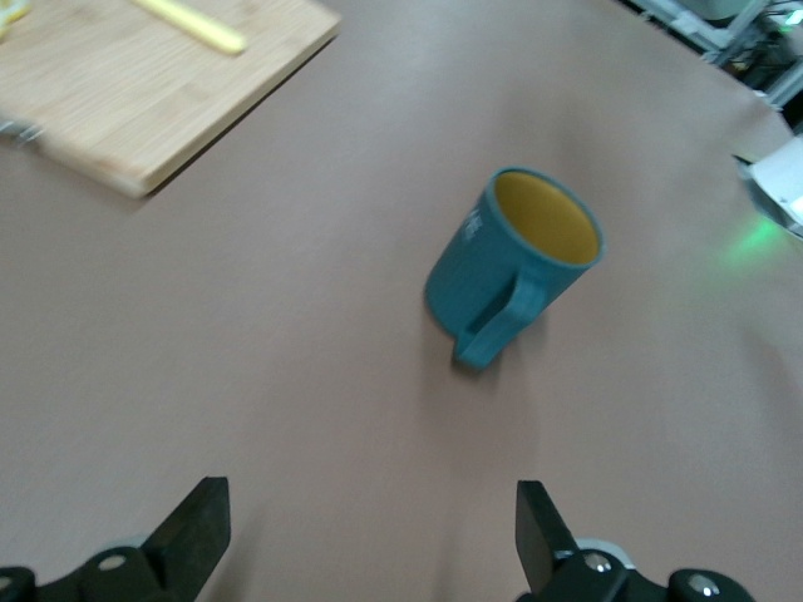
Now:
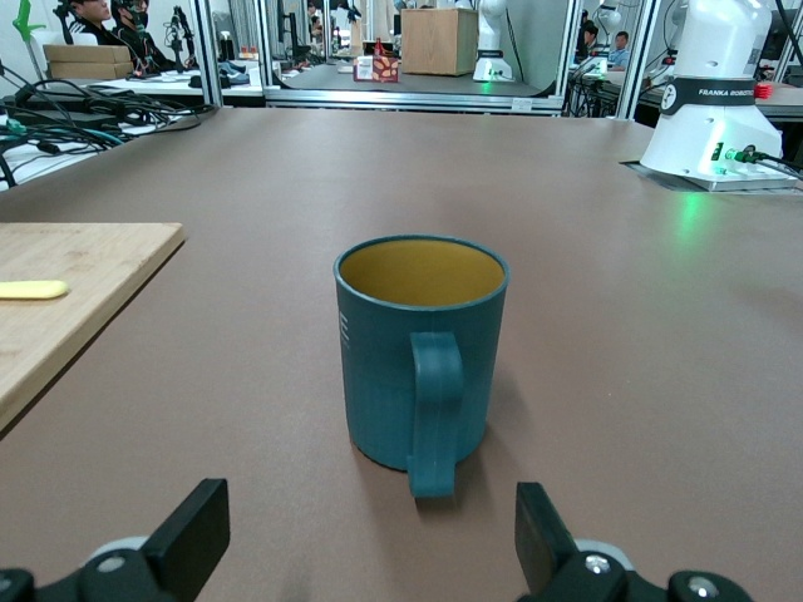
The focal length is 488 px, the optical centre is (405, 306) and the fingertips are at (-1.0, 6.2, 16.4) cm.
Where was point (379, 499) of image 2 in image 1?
[429, 343]
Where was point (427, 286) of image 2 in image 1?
[543, 229]
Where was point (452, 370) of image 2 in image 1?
[534, 305]
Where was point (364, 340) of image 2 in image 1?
[484, 246]
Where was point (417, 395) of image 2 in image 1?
[504, 307]
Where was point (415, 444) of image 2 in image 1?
[482, 331]
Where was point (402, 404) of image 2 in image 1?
[481, 299]
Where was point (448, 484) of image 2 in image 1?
[485, 363]
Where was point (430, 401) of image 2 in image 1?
[510, 316]
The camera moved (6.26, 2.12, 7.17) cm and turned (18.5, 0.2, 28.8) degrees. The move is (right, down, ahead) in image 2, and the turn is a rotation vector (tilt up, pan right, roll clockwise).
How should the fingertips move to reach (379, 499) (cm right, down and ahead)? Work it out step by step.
Same point in image 1: (429, 343)
Lens distortion: small
Without the rotation = (429, 343) rotated by (-18.5, -0.2, -28.8) degrees = (486, 487)
Disparity in x = 486 - 379 = 107 px
Pixels from centre = 486 - 405 = 81 px
Depth = (focal length * move right - pixels from centre * move ahead) / disparity = (488 * 6.26 - 81 * 7.17) / 107 = (3054.88 - 580.77) / 107 = 2474.11 / 107 = 23.1 cm
Right of the camera = (x - centre x) * depth / focal length = (379 - 405) * 23.1 / 488 = -1.2 cm
Down from the camera = (y - centre y) * depth / focal length = (499 - 306) * 23.1 / 488 = 9.1 cm
Offset = (right, down, depth) - fingertips = (-1.2, 9.1, 23.1) - (-1.0, 6.2, 16.4) = (-0.2, 2.9, 6.7) cm
Would closing now pinch that exact spot? no
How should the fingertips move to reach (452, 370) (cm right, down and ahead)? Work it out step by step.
Same point in image 1: (534, 305)
Lens distortion: small
Without the rotation = (534, 305) rotated by (-18.5, -0.2, -28.8) degrees = (559, 395)
Disparity in x = 559 - 452 = 107 px
Pixels from centre = 559 - 405 = 154 px
Depth = (focal length * move right - pixels from centre * move ahead) / disparity = (488 * 6.26 - 154 * 7.17) / 107 = (3054.88 - 1104.18) / 107 = 1950.7 / 107 = 18.2 cm
Right of the camera = (x - centre x) * depth / focal length = (452 - 405) * 18.2 / 488 = 1.8 cm
Down from the camera = (y - centre y) * depth / focal length = (370 - 306) * 18.2 / 488 = 2.4 cm
Offset = (right, down, depth) - fingertips = (1.8, 2.4, 18.2) - (-1.0, 6.2, 16.4) = (2.8, -3.8, 1.8) cm
Would closing now pinch that exact spot? no
